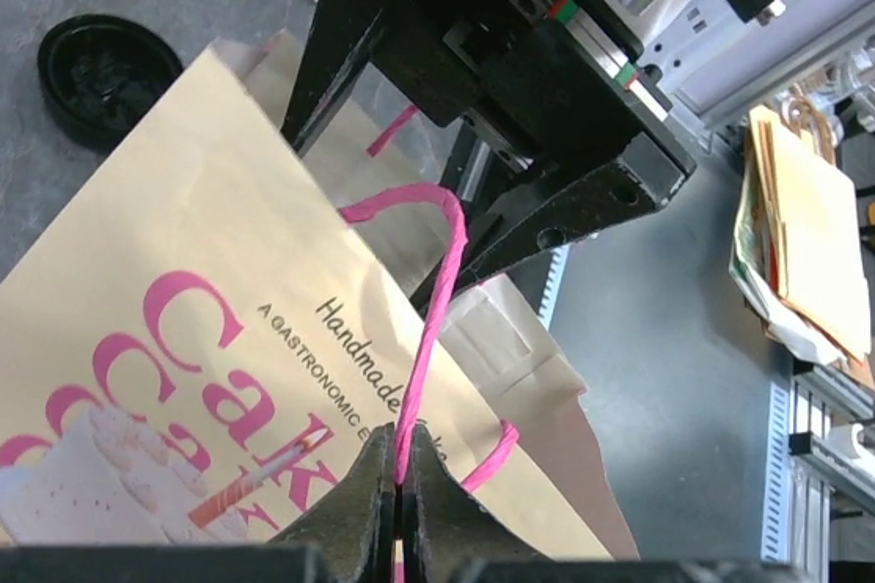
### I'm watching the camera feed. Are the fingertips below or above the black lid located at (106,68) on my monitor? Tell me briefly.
The fingertips appear below the black lid located at (106,68) in the photo.

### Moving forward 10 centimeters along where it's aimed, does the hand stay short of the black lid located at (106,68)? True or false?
true

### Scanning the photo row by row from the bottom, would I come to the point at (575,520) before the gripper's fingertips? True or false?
True.

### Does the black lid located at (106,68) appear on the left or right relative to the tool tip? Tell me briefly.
To center on the black lid located at (106,68), the arm must translate left.

